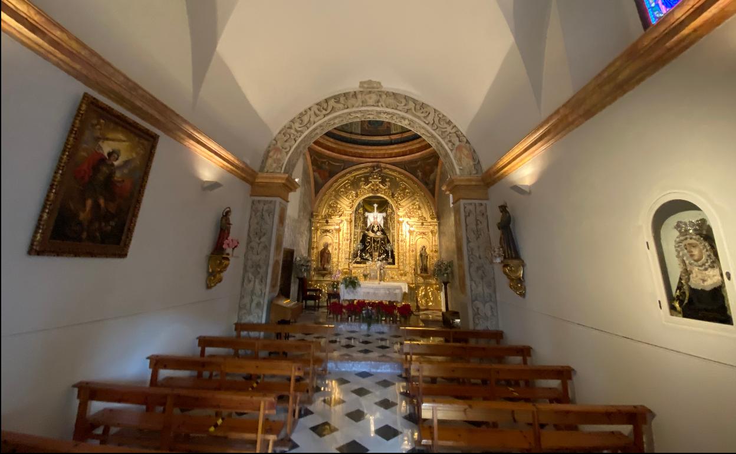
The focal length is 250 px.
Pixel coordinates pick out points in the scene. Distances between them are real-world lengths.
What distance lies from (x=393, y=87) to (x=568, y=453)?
628 cm

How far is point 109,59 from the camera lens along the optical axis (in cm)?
267

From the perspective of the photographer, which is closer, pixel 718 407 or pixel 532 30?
pixel 718 407

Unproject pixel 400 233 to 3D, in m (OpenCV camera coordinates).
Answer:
(1.44, 0.30, 11.18)

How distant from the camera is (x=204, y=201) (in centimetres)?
429

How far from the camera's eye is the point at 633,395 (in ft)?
7.59

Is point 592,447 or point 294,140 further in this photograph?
point 294,140

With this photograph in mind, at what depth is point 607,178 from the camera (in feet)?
8.74

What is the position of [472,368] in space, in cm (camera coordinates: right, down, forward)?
(116, 157, 283)

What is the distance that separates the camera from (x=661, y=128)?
2.16m

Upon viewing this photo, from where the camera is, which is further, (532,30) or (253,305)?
(253,305)

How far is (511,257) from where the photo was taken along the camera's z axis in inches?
168

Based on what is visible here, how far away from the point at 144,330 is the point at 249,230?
274 cm

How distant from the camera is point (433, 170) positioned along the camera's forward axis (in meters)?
11.1

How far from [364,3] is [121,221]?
14.9ft

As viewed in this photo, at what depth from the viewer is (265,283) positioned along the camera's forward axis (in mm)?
5336

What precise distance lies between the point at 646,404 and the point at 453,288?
21.1 ft

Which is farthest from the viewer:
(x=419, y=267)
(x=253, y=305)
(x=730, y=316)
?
(x=419, y=267)

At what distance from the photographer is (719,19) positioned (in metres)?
1.80

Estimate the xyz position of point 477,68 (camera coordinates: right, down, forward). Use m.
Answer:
(1.94, -2.79, 4.49)

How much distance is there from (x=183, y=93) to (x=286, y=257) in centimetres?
624

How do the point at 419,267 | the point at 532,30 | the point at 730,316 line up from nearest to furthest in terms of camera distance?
the point at 730,316, the point at 532,30, the point at 419,267

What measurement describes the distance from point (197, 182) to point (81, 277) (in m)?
2.05
